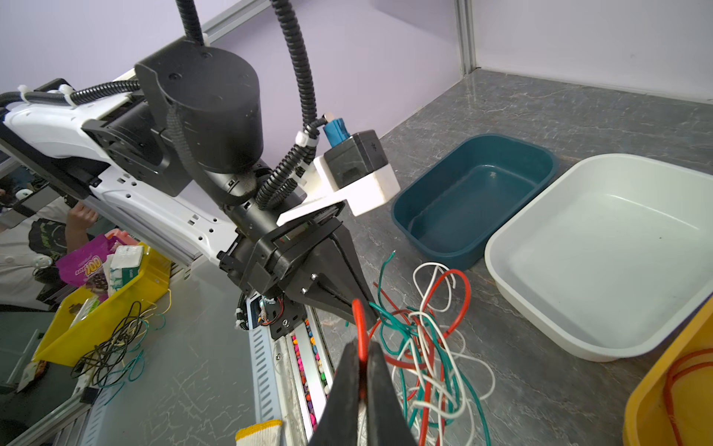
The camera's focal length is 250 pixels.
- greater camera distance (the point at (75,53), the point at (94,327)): The point at (94,327).
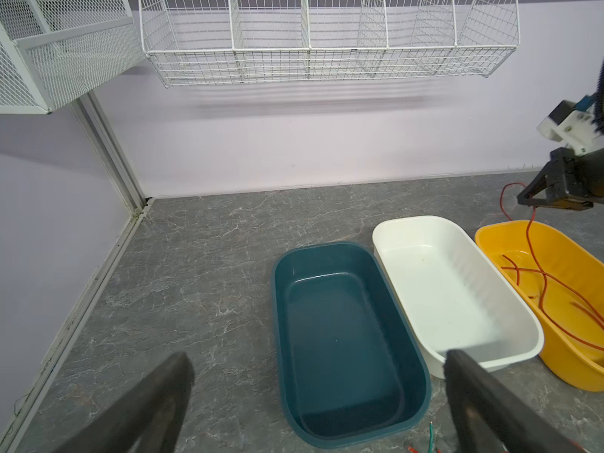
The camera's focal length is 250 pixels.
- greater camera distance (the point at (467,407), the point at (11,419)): The point at (11,419).
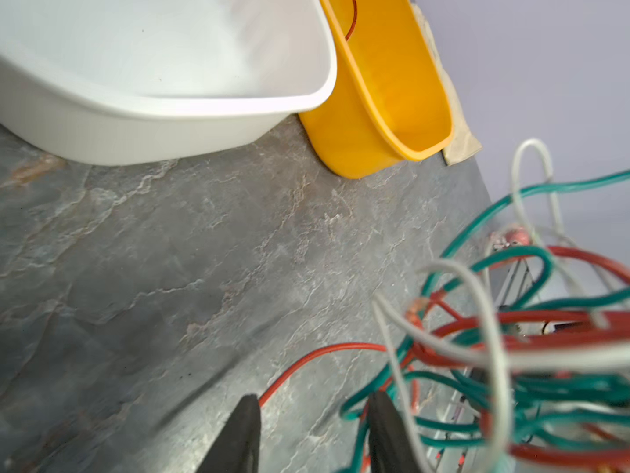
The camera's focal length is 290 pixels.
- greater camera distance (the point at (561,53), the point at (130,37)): The point at (561,53).
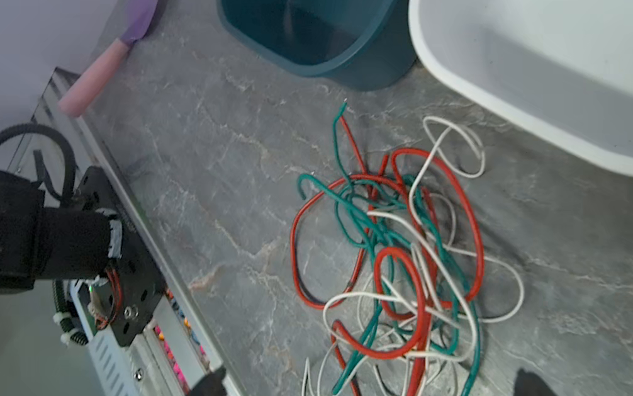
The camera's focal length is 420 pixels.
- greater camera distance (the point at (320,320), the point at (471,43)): The point at (320,320).
